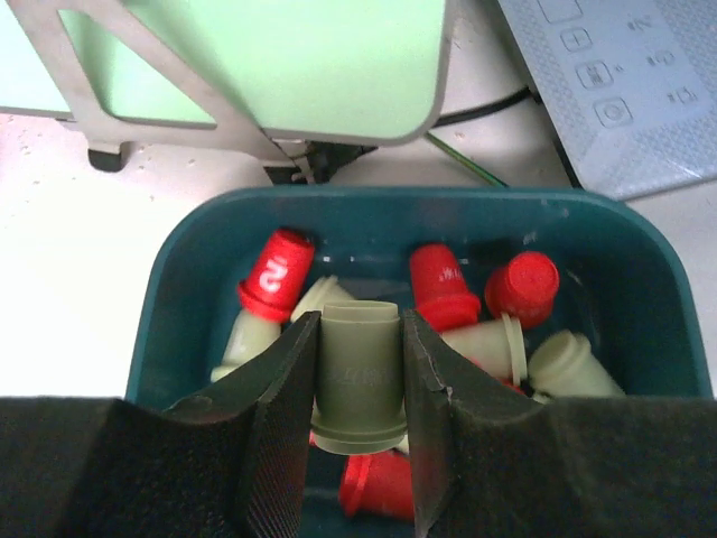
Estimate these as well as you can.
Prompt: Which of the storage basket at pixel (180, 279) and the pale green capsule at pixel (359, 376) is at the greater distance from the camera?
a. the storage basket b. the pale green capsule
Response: a. the storage basket

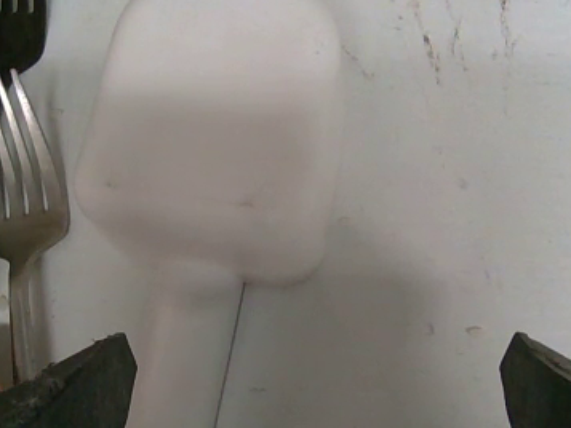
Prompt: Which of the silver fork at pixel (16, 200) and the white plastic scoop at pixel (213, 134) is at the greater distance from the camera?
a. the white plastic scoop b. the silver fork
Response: b. the silver fork

